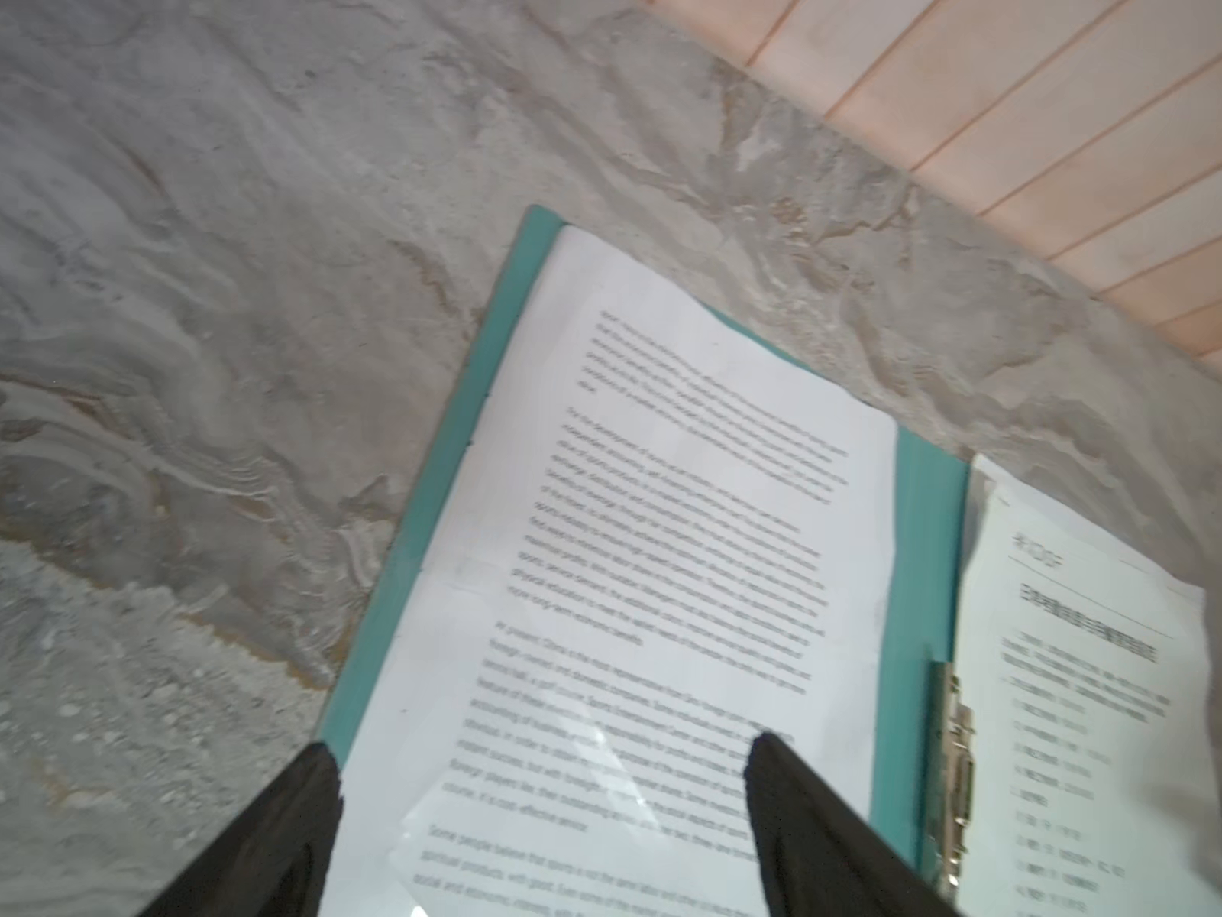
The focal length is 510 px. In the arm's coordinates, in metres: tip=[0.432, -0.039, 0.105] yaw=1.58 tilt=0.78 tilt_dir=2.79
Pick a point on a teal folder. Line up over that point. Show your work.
Teal folder: pixel (930, 472)
Going straight down, the gripper lands at: (450, 697)
Error right in the picture ≈ 0.256 m
Error up in the picture ≈ 0.094 m
Picture right, in the arm's axes = (cos(yaw), sin(yaw)) = (cos(1.58), sin(1.58)) = (-0.009, 1.000)
Picture up, in the arm's axes = (-sin(yaw), cos(yaw)) = (-1.000, -0.009)
Move = error right × picture right + error up × picture up = 0.256 × (-0.009, 1.000) + 0.094 × (-1.000, -0.009) = (-0.096, 0.255) m
Goal = tip + move = (0.432, -0.039) + (-0.096, 0.255) = (0.336, 0.216) m
Distance to move = √((-0.096)² + 0.255²) = 0.272 m
Lined up before moving (within 0.02 m)? 0.272 ≥ 0.02, so no
